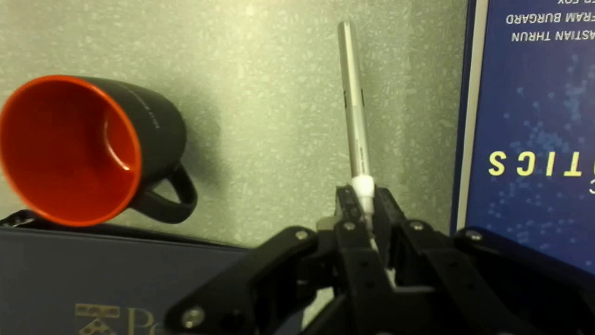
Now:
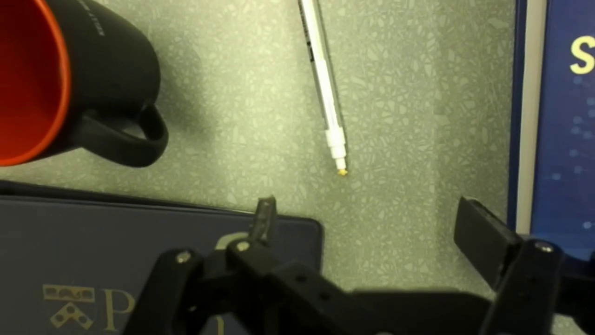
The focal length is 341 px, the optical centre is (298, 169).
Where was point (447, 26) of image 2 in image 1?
[411, 122]
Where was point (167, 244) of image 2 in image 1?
[184, 273]
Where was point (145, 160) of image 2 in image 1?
[178, 218]
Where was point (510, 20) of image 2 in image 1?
[455, 122]
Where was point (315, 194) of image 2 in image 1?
hidden
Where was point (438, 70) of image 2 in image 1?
[402, 152]
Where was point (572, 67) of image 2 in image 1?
[490, 170]
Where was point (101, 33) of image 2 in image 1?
[157, 126]
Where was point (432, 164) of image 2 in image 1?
hidden
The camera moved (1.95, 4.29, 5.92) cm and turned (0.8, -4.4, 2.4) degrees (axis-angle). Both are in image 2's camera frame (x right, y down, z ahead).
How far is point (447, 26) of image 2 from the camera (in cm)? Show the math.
Same point in image 1: (411, 122)
Lens distortion: small
Without the rotation = (411, 122) rotated by (-0.8, 4.4, -2.4) degrees = (439, 120)
Disparity in y = 120 − 26 = 94 px
Pixels from centre = 120 − 169 = -49 px
Depth = (focal length × move down − pixels from centre × move ahead) / disparity = (341 × 4.29 − (-49) × 5.92) / 94 = (1462.89 − (-290.08)) / 94 = 1752.97 / 94 = 18.6 cm
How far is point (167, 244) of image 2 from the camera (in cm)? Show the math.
Same point in image 1: (184, 273)
Lens distortion: small
Without the rotation = (184, 273) rotated by (-0.8, 4.4, -2.4) degrees = (216, 280)
Disparity in x = 216 − 167 = 49 px
Pixels from centre = 216 − 298 = -82 px
Depth = (focal length × move right − pixels from centre × move ahead) / disparity = (341 × 1.95 − (-82) × 5.92) / 49 = (664.95 − (-485.44)) / 49 = 1150.39 / 49 = 23.5 cm
